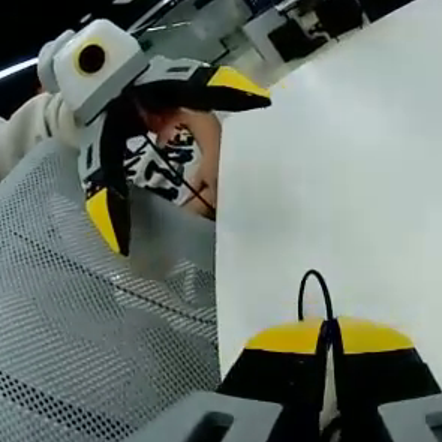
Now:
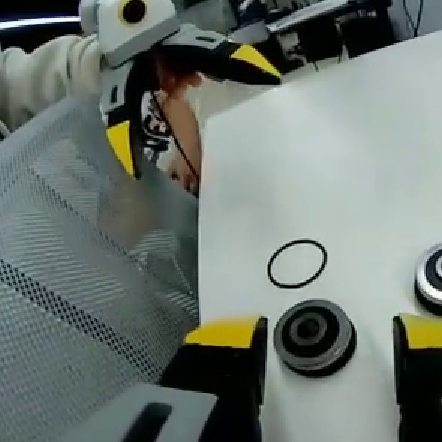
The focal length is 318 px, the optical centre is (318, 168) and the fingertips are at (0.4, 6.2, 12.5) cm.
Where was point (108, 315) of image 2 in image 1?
[114, 407]
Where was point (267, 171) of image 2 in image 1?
[289, 177]
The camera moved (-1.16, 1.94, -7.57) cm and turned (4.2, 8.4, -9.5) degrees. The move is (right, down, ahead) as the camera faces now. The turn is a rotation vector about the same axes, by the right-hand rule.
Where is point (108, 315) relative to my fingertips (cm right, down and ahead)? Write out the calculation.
In image 1: (114, 407)
Lens distortion: too large to triangulate
Depth ≈ 15.9 cm
Right of the camera ≈ -13.8 cm
Down from the camera ≈ 9.6 cm
Offset = (right, down, depth) − fingertips = (-13.8, 9.6, 15.9) − (0.4, 6.2, 12.5) = (-14.2, 3.4, 3.4) cm
Would the fingertips close on that exact spot? no
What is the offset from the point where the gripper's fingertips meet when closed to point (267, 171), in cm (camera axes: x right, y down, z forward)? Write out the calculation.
In image 1: (289, 177)
Lens distortion: small
Corrected for the turn = (289, 177) rotated by (-4.2, -8.4, 9.5) degrees = (238, 192)
Parallax in x = 238 − 267 = -29 px
Pixels from centre = 238 − 318 = -80 px
Depth = (focal length × move right − pixels from centre × move ahead) / parallax = (318 × (-1.16) − (-80) × (-7.57)) / (-29) = (-368.88 − 605.6) / (-29) = -974.48 / (-29) = 33.6 cm
Right of the camera = (x − centre x) × depth / focal length = (267 − 318) × 33.6 / 318 = -5.4 cm
Down from the camera = (y − centre y) × depth / focal length = (171 − 168) × 33.6 / 318 = 0.3 cm
Offset = (right, down, depth) − fingertips = (-5.4, 0.3, 33.6) − (0.4, 6.2, 12.5) = (-5.8, -5.9, 21.1) cm
Would the fingertips close on that exact spot? no
